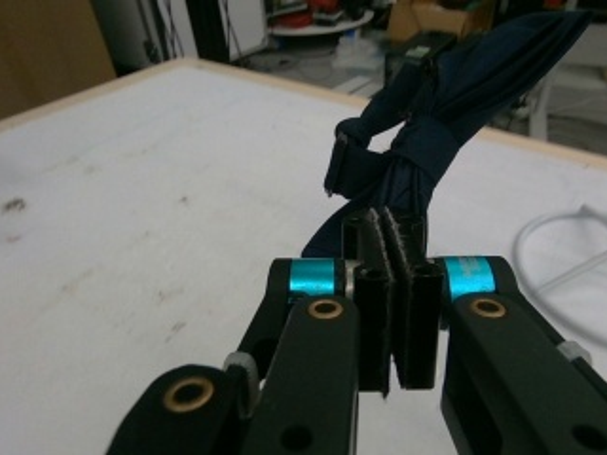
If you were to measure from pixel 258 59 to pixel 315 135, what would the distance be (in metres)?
2.496

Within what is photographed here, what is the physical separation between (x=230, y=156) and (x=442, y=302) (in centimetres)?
38.8

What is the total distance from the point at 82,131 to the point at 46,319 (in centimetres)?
30.2

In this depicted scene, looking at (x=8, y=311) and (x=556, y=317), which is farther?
(x=8, y=311)

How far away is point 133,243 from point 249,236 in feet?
0.306

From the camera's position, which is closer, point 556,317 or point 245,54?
point 556,317

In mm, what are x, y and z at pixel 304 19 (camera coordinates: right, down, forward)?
(12, -1428, 2830)

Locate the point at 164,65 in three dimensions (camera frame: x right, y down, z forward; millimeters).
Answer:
(-228, -268, 697)

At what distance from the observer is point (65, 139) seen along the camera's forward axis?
50.4 cm

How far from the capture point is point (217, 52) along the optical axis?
4.715ft

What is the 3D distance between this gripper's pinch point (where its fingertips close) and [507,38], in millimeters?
77

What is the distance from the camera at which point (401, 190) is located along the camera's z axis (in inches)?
4.59

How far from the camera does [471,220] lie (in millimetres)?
331

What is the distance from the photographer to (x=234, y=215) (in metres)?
0.363

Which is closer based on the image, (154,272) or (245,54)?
(154,272)

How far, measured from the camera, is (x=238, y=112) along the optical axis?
52.8 centimetres

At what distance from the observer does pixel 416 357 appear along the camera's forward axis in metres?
0.081

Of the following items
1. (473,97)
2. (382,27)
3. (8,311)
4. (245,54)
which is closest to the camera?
(473,97)

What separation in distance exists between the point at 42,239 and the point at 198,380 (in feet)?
1.181

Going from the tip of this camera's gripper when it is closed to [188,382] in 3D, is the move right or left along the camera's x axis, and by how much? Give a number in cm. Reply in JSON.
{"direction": "left", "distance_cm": 3.3}

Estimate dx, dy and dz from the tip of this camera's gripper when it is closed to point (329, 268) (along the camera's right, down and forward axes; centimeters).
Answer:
(-1.3, 0.2, -2.5)

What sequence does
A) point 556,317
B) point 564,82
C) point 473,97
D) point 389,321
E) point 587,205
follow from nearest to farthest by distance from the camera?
point 389,321 → point 473,97 → point 556,317 → point 587,205 → point 564,82

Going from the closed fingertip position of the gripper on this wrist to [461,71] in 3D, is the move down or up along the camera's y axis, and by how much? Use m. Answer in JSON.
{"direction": "up", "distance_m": 0.055}

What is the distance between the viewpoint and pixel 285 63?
8.634 feet

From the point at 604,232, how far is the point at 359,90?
65.09 inches

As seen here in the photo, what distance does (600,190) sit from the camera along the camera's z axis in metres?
0.346

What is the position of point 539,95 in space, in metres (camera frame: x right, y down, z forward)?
(1.116, -0.624, 1.852)
